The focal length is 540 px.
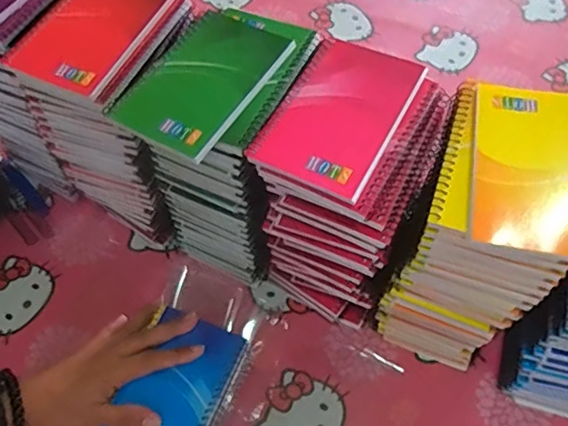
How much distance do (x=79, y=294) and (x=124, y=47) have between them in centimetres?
26.1

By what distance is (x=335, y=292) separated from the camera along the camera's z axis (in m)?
0.486

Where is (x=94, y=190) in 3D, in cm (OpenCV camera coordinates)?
(-19.2, -2.1, 54.9)

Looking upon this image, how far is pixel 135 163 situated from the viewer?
47.6 cm

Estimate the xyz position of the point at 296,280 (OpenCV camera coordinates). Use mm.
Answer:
(12, 66, 512)

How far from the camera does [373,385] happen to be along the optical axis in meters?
0.497

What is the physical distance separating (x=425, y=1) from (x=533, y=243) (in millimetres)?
557

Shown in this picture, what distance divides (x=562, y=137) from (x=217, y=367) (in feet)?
1.038

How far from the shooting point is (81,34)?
1.387 feet

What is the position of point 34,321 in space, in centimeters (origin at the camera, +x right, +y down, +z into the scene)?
(-25.2, 11.0, 53.8)

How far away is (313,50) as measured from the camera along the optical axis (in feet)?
1.411

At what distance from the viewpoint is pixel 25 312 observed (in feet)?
1.781

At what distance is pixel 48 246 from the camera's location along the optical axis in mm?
586

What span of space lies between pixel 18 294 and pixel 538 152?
497mm

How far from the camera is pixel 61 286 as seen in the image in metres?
0.557

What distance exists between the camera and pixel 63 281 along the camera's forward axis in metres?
0.560

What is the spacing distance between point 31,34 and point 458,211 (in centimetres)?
35.5

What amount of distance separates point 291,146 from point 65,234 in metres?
0.338
